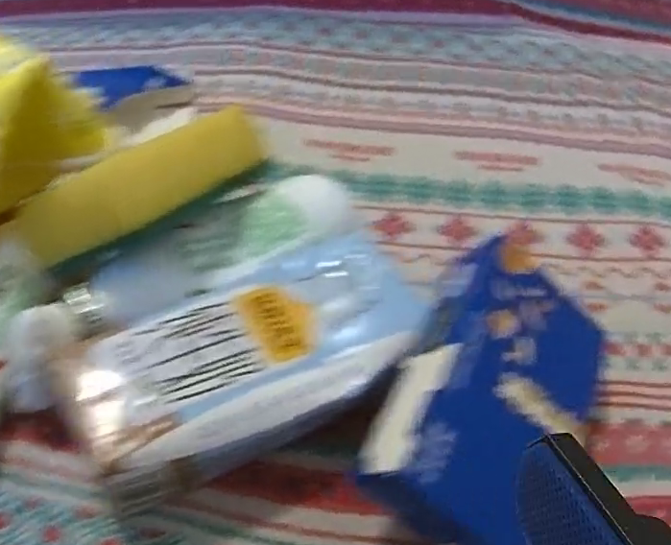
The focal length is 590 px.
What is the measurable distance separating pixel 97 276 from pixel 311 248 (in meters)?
0.076

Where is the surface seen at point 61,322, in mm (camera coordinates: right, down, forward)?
(-91, 18, 204)

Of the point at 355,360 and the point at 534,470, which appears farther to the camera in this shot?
the point at 355,360

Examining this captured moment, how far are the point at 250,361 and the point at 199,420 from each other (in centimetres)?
2.6

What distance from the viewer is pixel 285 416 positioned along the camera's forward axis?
19.3 cm

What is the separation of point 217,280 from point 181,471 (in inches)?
2.69

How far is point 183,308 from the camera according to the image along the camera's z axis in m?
0.208

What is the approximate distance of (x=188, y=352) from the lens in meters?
0.198

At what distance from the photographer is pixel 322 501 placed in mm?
202

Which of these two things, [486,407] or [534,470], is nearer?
[534,470]

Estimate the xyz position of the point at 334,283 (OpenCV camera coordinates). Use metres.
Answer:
(0.000, 0.004, 0.221)

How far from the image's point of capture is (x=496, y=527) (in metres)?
0.164

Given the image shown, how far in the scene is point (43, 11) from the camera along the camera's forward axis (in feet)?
1.203

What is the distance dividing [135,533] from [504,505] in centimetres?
11.5

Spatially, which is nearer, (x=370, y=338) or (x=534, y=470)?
(x=534, y=470)

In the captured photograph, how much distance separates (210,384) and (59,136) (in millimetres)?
98

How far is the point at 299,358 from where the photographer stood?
20.4 centimetres

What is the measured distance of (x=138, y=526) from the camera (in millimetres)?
194

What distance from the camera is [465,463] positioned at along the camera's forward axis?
6.55 inches

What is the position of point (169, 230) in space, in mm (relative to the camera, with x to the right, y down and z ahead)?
(-59, -15, 228)

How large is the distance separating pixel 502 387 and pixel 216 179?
0.123 metres
